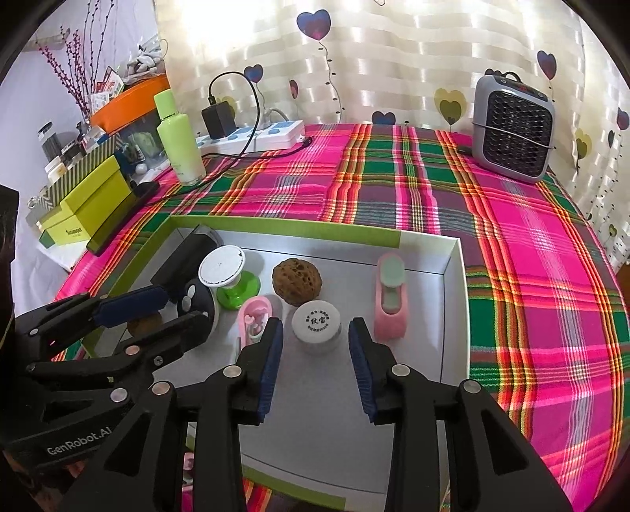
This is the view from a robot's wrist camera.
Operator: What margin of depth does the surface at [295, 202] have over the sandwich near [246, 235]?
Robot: There isn't a sandwich in this view.
Operator: Figure out the depth difference between the surface at [119, 173] and the closer pink clip near [254, 315]
Robot: 21cm.
Operator: Let me know whether the surface at [499, 282] is farther from the camera than 6cm.
Robot: Yep.
Operator: Give the pixel coordinates of a walnut.
Robot: [297, 282]
Operator: Estimate how far from the lens the small white round jar near [317, 325] is.
Robot: 13cm.
